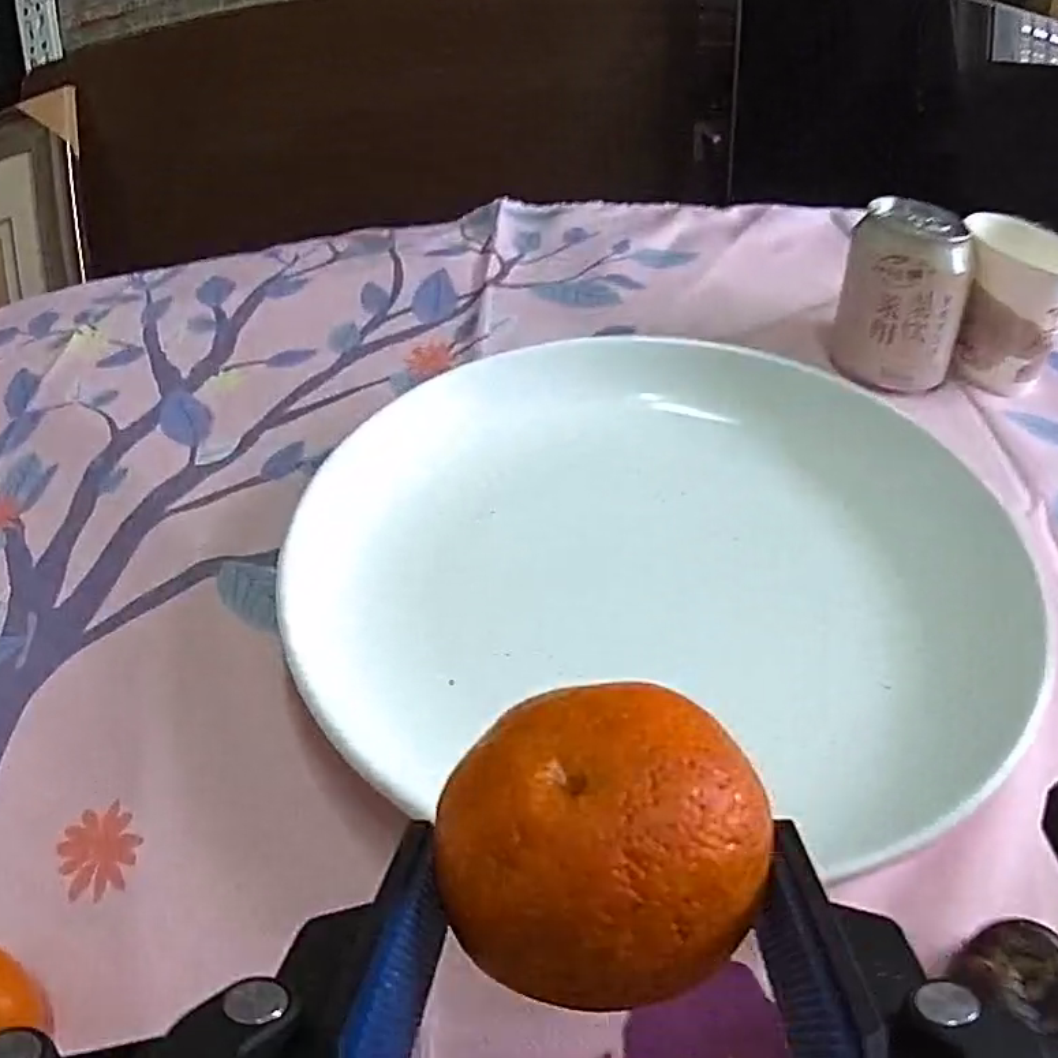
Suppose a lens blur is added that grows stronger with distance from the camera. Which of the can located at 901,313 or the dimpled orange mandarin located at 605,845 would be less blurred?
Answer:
the dimpled orange mandarin
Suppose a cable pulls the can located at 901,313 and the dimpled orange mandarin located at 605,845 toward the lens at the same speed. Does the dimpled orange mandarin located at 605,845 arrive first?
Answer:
yes
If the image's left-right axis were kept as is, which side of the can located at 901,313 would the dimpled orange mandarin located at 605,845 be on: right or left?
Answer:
left
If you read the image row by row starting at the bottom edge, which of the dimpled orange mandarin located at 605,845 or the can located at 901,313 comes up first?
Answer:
the dimpled orange mandarin
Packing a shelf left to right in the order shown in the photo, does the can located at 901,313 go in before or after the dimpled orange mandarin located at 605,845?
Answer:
after
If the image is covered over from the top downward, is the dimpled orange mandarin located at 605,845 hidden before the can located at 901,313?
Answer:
no
